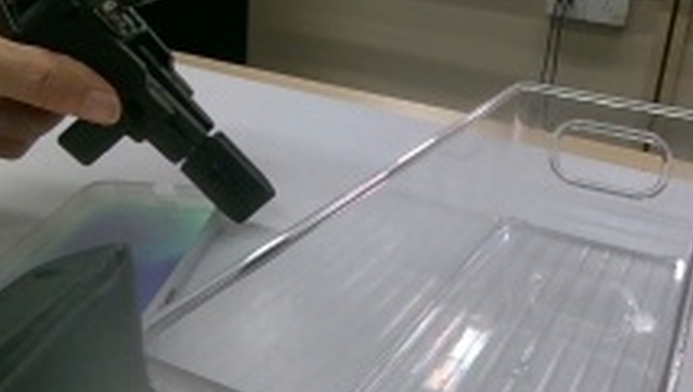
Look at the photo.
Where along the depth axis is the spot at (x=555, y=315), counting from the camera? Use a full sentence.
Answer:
Along the camera's viewing axis, the spot at (x=555, y=315) is 10.9 inches out.
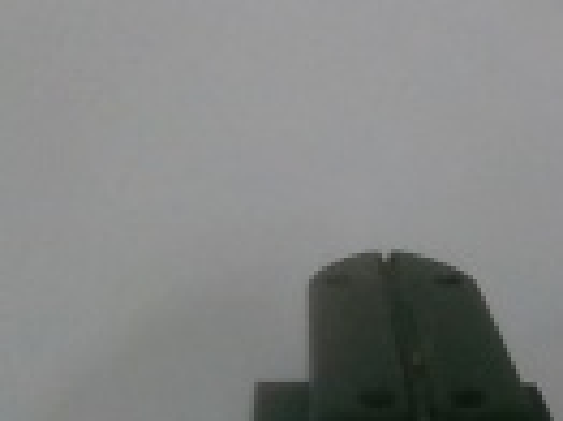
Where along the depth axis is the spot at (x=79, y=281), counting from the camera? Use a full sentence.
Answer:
Along the camera's viewing axis, the spot at (x=79, y=281) is 4.7 inches out.
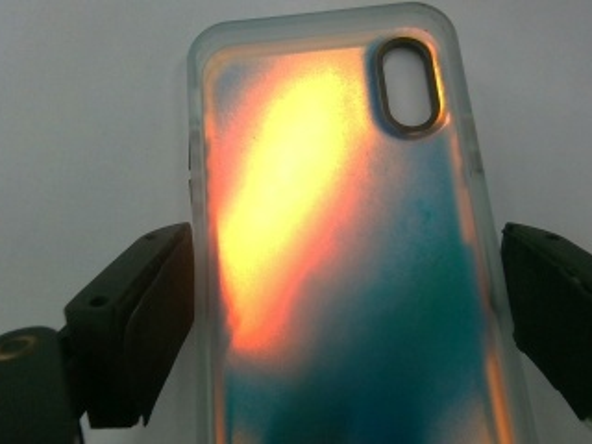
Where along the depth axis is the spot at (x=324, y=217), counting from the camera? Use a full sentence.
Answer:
Along the camera's viewing axis, the spot at (x=324, y=217) is 3.5 inches out.
